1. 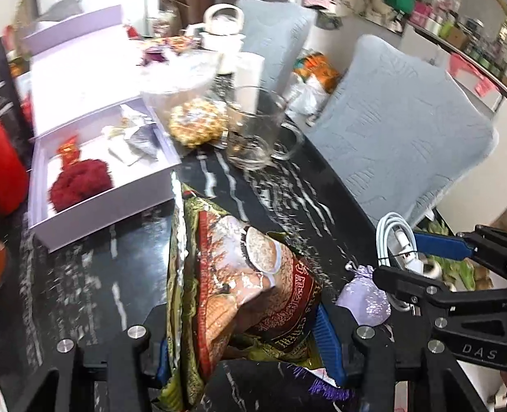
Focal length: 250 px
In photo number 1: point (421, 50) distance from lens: 1076 mm.
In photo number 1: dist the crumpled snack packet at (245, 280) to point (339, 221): 310 mm.
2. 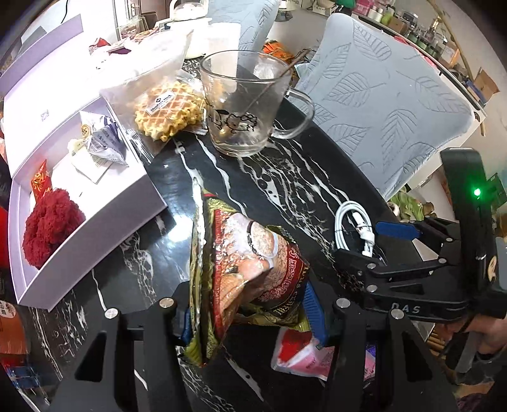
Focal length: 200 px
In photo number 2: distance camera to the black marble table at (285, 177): 223 mm.
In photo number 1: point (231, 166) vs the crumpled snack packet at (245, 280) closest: The crumpled snack packet at (245, 280).
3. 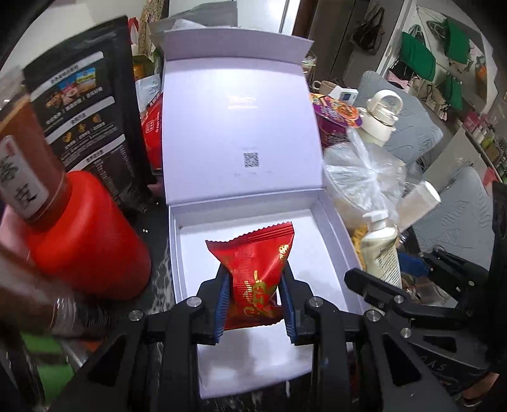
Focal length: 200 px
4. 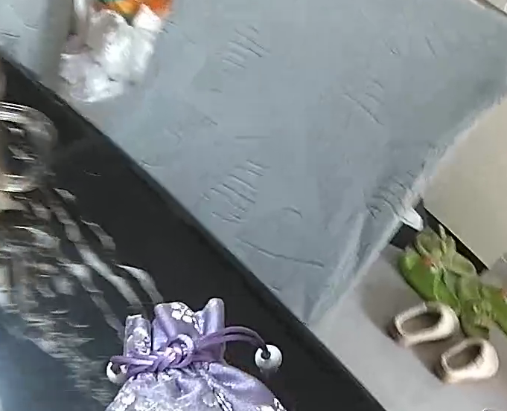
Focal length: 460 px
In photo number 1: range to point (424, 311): 109 mm.
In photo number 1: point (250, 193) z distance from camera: 367 mm.
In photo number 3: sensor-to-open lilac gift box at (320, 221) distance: 296 mm.
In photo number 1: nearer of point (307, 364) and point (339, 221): Point (307, 364).
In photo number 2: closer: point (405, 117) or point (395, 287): Point (395, 287).
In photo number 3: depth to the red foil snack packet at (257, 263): 102 mm.
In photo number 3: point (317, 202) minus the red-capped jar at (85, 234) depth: 192 mm.
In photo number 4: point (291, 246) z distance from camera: 520 mm.
